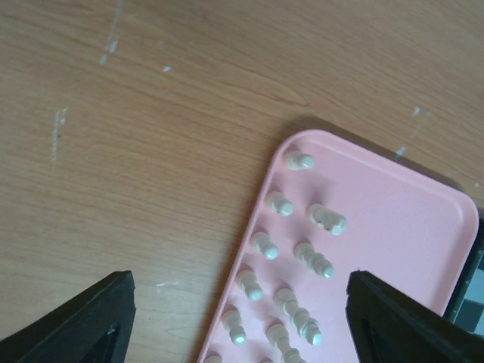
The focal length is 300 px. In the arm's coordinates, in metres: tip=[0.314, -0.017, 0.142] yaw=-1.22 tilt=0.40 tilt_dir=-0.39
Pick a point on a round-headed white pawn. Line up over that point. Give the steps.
Round-headed white pawn: at (276, 200)
Spot straight below the gripper: (193, 205)
Offset right in the image ≈ 0.059 m
Offset up in the image ≈ 0.004 m
Image right, in the arm's axes = (cos(yaw), sin(yaw)) = (cos(-1.22), sin(-1.22)) = (0.344, -0.939)
Image up, in the arm's axes = (-sin(yaw), cos(yaw)) = (0.939, 0.344)
Move = offset right × image right + offset up × image up = 0.059 × (0.344, -0.939) + 0.004 × (0.939, 0.344) = (0.024, -0.054) m
Goal = tip + move = (0.314, -0.017) + (0.024, -0.054) = (0.338, -0.071) m
Distance to move = √(0.024² + (-0.054)²) = 0.059 m
Lined up before moving (within 0.02 m)? 0.059 ≥ 0.02, so no
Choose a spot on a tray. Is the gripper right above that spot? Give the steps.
Tray: at (409, 231)
Spot straight below the gripper: (193, 205)
Offset right in the image ≈ 0.199 m
Offset up in the image ≈ -0.036 m
Image right, in the arm's axes = (cos(yaw), sin(yaw)) = (cos(-1.22), sin(-1.22)) = (0.344, -0.939)
Image up, in the arm's axes = (-sin(yaw), cos(yaw)) = (0.939, 0.344)
Move = offset right × image right + offset up × image up = 0.199 × (0.344, -0.939) + (-0.036) × (0.939, 0.344) = (0.035, -0.199) m
Goal = tip + move = (0.314, -0.017) + (0.035, -0.199) = (0.349, -0.216) m
Distance to move = √(0.035² + (-0.199)²) = 0.202 m
Lined up (within 0.02 m)? 0.202 ≥ 0.02, so no
